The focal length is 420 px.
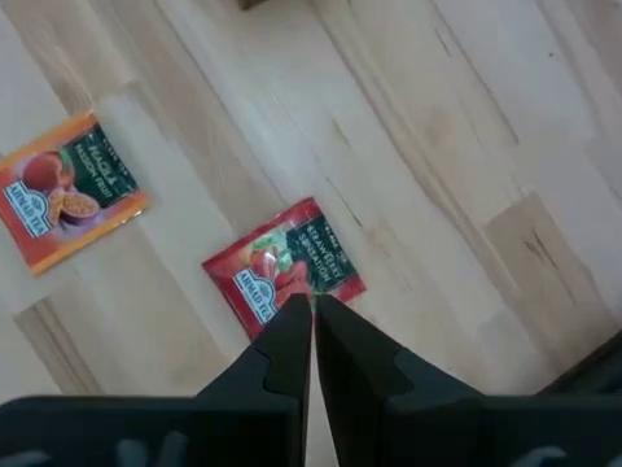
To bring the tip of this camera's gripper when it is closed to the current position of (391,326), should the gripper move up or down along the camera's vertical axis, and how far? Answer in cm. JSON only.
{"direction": "down", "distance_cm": 3.7}

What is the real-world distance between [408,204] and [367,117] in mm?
59

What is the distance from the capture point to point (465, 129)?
0.27m

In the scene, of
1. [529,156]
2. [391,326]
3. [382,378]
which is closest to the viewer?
[382,378]

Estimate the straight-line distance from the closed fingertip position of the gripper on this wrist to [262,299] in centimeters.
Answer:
13.9

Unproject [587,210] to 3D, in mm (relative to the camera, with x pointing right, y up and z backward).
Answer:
(178, 15, -288)

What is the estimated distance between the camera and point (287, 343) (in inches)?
2.98

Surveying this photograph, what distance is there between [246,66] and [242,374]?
223mm

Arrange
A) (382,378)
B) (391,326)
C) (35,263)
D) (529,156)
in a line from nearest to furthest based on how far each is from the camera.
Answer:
1. (382,378)
2. (35,263)
3. (391,326)
4. (529,156)

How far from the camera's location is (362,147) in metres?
0.26

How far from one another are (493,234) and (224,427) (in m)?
0.27

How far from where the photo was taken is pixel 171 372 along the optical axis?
0.770 feet

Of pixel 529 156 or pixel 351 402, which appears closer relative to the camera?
pixel 351 402

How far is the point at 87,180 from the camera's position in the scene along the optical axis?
8.91 inches

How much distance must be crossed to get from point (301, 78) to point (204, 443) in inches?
9.72

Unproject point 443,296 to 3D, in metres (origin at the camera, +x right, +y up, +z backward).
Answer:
(0.081, -0.039, -0.268)

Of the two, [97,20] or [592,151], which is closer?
[97,20]

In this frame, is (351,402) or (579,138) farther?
(579,138)

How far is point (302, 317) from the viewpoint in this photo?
0.296 feet

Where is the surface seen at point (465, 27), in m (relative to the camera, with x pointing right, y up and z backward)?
(0.097, 0.130, -0.277)

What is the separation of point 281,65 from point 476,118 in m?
0.13

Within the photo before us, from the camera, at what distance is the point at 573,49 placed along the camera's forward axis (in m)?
0.29

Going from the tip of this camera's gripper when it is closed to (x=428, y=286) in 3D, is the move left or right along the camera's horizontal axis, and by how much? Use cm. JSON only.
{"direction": "right", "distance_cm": 7.1}

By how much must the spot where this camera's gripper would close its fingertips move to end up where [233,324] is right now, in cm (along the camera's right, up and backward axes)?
(-4.5, -3.4, -13.3)

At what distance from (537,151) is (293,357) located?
268 mm

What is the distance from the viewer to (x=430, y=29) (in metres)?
0.27

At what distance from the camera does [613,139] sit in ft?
0.96
